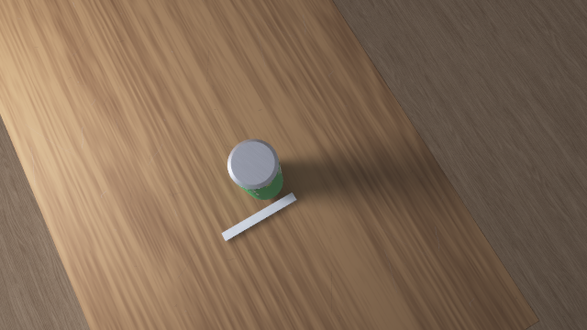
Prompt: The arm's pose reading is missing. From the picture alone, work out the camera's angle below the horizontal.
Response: roughly 79°

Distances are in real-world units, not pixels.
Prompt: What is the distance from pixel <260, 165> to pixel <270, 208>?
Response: roughly 5.2 inches

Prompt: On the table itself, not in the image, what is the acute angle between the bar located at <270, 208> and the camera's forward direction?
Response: roughly 62°

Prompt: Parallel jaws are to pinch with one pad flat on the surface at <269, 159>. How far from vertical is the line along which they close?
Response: roughly 1°

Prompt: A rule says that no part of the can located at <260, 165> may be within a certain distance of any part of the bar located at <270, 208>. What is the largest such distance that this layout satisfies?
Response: roughly 0.3 inches

